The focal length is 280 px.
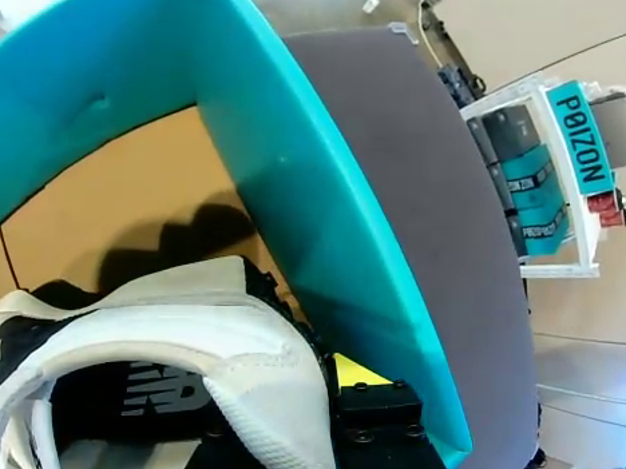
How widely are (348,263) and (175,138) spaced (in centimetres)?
17.0

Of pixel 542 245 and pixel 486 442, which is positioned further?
pixel 542 245

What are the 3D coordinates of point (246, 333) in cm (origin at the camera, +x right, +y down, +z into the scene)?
(-1.8, 2.7, 7.3)

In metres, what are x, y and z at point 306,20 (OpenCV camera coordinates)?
(-0.038, -1.169, 1.209)

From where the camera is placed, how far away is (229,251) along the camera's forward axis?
0.201 m

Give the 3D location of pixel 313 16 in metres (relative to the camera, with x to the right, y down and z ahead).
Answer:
(-0.002, -1.223, 1.229)

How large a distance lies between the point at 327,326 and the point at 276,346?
0.113 metres

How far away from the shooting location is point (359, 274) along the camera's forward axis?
109 millimetres

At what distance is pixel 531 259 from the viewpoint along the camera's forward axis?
1073 mm

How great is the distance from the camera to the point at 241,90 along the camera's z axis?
11.5 cm

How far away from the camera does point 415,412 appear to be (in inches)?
2.73

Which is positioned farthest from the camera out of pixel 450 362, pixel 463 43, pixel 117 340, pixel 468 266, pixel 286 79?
pixel 463 43

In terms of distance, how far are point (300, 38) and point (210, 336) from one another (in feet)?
1.012

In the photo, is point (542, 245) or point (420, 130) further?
point (542, 245)

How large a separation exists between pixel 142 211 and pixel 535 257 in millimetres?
1473

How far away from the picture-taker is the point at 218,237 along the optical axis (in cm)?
20.0

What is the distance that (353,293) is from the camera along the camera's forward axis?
122 millimetres

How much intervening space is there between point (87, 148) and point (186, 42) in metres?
0.112

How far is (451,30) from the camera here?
1470 millimetres

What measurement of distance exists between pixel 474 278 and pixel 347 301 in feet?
0.818

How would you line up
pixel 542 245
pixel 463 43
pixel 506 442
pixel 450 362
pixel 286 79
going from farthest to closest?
pixel 463 43 > pixel 542 245 > pixel 506 442 > pixel 450 362 > pixel 286 79

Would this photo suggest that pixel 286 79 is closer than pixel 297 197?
Yes

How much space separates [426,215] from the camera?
0.283 meters
